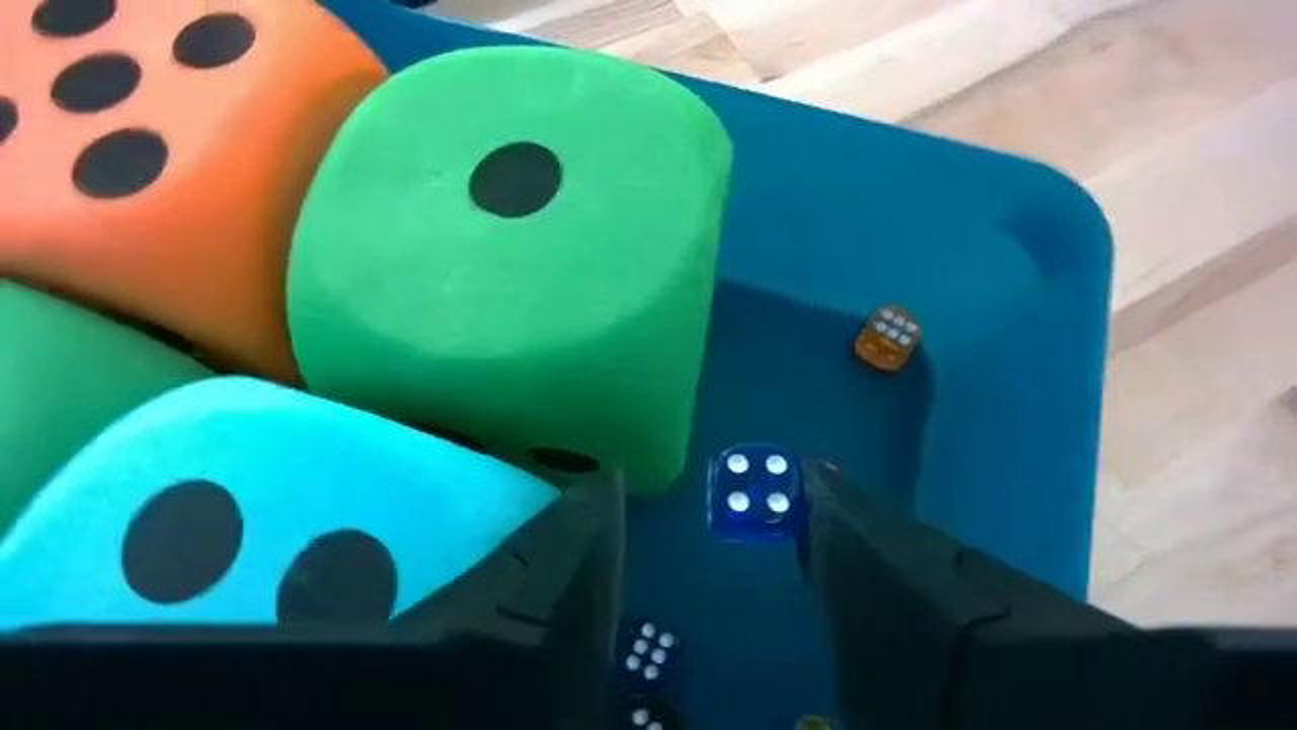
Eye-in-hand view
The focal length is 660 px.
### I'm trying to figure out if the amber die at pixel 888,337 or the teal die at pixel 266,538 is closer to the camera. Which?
teal die

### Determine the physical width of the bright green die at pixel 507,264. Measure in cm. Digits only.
7.8

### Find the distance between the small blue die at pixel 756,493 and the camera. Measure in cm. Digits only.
10.5

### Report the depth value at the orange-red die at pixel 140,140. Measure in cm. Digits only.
12.3

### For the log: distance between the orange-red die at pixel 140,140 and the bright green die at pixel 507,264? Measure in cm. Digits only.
7.6

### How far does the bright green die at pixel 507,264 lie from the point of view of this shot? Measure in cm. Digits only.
11.5

